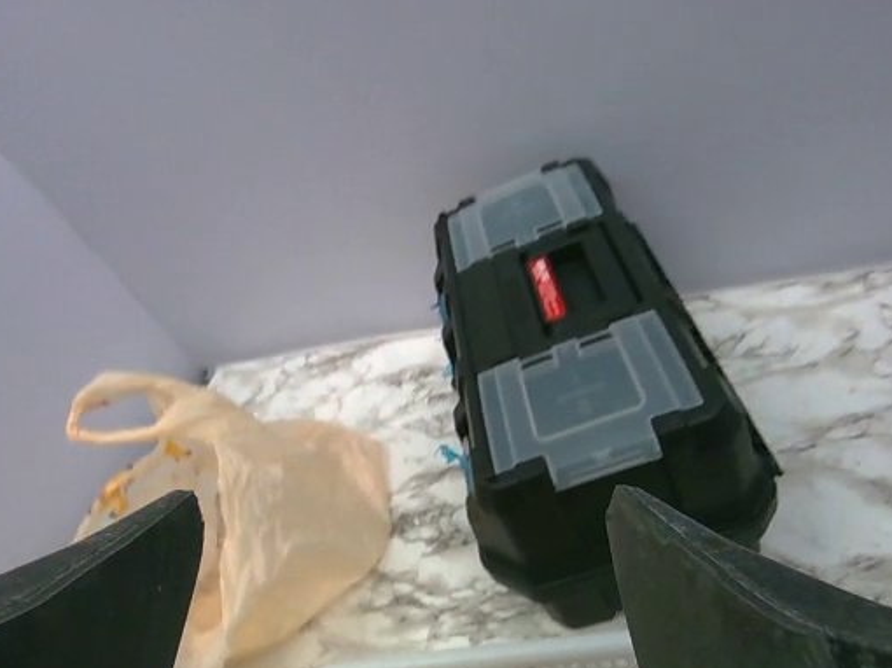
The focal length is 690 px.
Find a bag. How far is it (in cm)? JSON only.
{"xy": [292, 492], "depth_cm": 64.8}
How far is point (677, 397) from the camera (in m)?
0.441
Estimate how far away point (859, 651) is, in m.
0.063
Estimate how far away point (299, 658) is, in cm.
68.1
